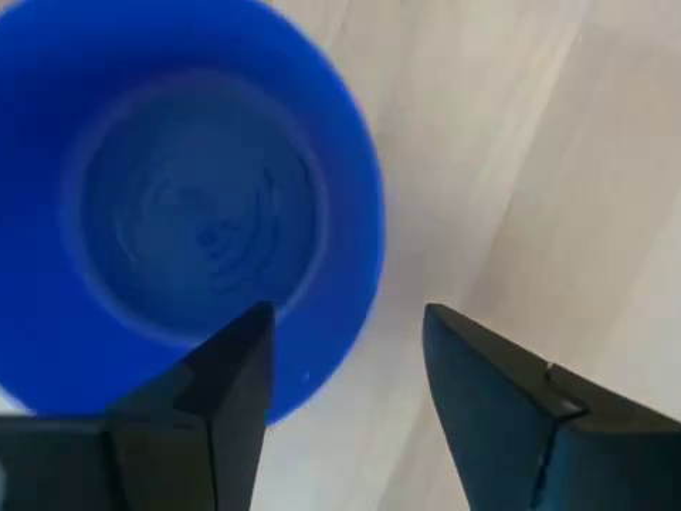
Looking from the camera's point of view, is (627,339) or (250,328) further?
(627,339)

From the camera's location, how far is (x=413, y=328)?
0.194 m

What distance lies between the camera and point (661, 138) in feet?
0.634

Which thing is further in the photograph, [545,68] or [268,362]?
[545,68]

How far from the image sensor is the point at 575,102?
7.66 inches

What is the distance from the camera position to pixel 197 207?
0.555ft

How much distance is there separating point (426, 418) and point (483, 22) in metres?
0.168

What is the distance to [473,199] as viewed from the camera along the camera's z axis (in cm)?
19.5

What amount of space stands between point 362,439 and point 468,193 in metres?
0.112

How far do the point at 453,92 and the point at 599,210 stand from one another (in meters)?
0.077

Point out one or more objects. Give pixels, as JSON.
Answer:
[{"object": "single purple mini bowl", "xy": [141, 213]}]

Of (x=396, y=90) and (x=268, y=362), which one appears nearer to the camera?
(x=268, y=362)

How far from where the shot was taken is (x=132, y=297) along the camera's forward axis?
0.170m

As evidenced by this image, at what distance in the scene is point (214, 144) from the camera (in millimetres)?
165

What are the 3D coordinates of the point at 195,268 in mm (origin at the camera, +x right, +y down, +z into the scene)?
(-56, 5, 172)

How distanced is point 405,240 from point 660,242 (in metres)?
0.102

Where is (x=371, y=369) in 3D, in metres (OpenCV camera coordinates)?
(0.012, 0.048, 0.194)

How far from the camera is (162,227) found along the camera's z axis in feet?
0.557
